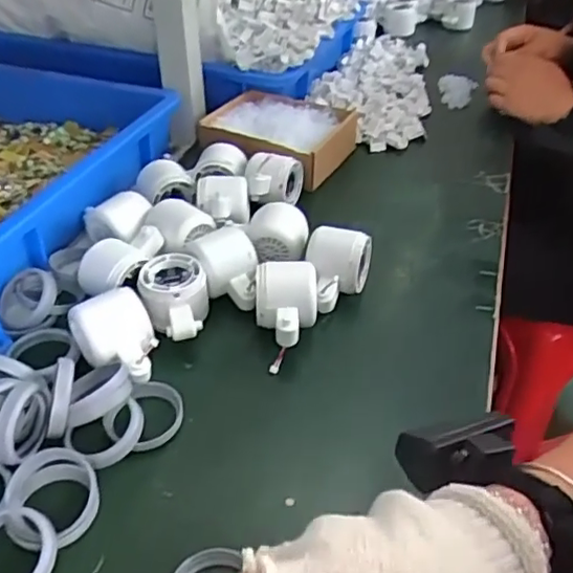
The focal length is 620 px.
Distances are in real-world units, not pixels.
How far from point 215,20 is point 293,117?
0.627ft

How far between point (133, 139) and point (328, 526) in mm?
553

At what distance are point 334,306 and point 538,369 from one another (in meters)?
0.698

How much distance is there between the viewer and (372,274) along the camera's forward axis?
0.649m

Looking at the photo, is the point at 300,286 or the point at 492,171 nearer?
the point at 300,286

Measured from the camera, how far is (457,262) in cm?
66.0

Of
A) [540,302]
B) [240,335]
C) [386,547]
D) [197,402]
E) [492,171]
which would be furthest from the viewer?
[540,302]

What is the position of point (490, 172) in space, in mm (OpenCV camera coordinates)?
(269, -151, 807)

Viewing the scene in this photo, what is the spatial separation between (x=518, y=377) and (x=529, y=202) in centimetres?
39.3

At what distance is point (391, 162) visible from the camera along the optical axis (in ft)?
2.777

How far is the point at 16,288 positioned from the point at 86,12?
51.7 cm

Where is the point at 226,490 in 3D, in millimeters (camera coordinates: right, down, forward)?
(-43, 146, 444)

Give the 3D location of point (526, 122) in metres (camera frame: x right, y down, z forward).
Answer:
(0.355, -0.244, 0.903)

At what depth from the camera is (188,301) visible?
533 millimetres

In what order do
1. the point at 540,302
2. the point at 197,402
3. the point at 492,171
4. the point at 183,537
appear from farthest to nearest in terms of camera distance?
the point at 540,302 > the point at 492,171 > the point at 197,402 > the point at 183,537

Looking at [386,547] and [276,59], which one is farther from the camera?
[276,59]

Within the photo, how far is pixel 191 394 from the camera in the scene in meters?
0.497

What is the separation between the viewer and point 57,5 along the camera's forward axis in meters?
0.910

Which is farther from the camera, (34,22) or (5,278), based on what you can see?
(34,22)

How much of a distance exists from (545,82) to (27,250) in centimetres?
73.7

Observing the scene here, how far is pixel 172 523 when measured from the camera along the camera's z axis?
423mm

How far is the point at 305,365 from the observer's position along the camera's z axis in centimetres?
53.2

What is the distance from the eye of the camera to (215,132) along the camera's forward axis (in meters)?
0.785
